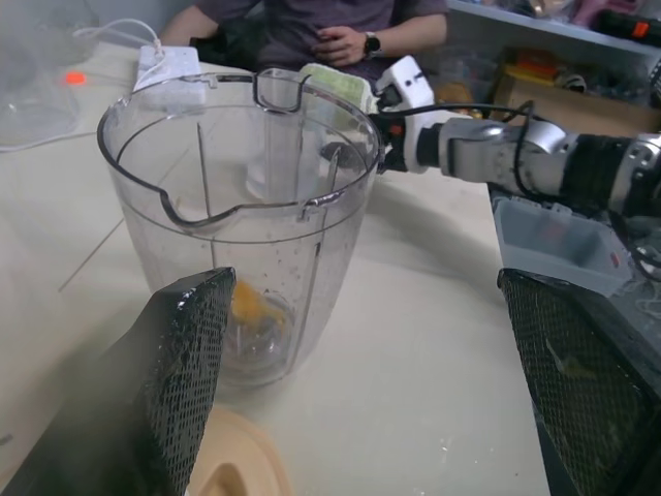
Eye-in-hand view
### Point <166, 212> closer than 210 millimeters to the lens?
Yes.

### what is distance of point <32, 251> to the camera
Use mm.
348 millimeters or so.

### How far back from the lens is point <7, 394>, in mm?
The depth is 258 millimeters.

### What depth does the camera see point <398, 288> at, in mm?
Maybe 372 millimeters.

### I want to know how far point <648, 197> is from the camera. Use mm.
Roughly 294 millimeters from the viewpoint.

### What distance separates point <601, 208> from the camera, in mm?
Approximately 325 millimeters.

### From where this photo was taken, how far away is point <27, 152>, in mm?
456 millimeters.

